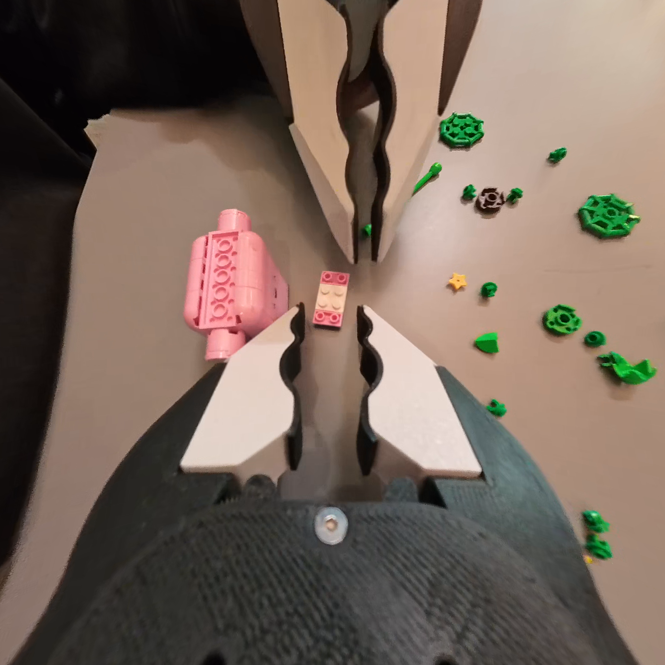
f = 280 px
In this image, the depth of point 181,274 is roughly 181 millimetres.
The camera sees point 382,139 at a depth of 120 millimetres.
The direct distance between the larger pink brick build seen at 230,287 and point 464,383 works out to 124 millimetres.
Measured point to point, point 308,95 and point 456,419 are 133 millimetres apart.
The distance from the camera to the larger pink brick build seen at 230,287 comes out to 123 millimetres.
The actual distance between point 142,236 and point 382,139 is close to 170 millimetres.
